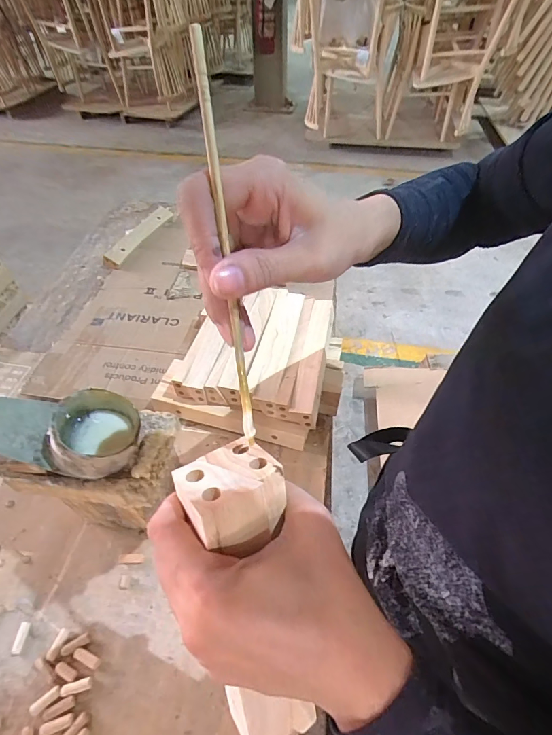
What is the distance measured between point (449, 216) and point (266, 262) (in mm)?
216

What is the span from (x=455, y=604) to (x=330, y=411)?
0.36 metres

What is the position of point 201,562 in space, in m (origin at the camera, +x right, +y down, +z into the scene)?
(-0.036, 0.093, 0.182)

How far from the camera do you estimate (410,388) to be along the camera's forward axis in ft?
4.79

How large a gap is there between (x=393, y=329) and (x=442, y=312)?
26.1 centimetres

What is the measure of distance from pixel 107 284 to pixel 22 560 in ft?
1.86

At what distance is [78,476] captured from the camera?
1.274 ft

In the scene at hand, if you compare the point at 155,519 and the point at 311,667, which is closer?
the point at 311,667

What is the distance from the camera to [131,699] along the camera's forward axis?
401 mm

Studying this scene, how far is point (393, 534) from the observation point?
341mm

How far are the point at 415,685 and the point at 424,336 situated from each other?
1798 millimetres

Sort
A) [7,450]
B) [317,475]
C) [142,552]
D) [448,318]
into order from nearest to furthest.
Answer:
[7,450] → [142,552] → [317,475] → [448,318]

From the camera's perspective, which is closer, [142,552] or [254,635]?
[254,635]

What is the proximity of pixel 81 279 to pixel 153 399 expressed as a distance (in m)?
0.44

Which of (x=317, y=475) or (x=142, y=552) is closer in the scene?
(x=142, y=552)

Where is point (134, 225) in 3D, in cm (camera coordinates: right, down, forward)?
(-38.7, -38.9, 104.0)

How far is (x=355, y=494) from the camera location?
4.413 feet

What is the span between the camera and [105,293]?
82.4 cm

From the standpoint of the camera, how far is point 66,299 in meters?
0.82

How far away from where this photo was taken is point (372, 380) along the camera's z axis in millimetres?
1526

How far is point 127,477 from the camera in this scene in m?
0.42

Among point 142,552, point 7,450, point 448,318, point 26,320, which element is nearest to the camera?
point 7,450

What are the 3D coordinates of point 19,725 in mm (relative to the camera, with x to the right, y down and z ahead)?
(-262, 366, 389)
